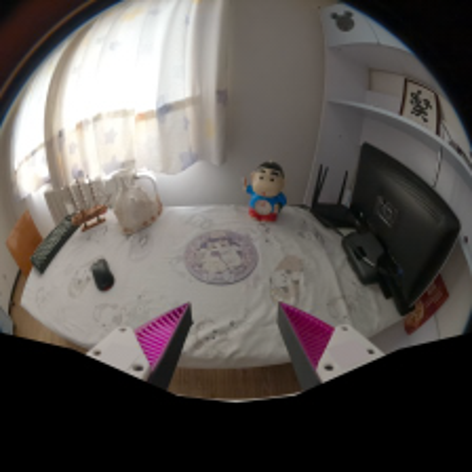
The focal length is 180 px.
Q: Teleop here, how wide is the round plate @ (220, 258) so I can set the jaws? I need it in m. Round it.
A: 0.22
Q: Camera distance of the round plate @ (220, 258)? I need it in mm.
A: 555
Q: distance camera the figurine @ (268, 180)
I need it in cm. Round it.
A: 59
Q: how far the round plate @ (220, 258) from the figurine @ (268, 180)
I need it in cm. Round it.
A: 30
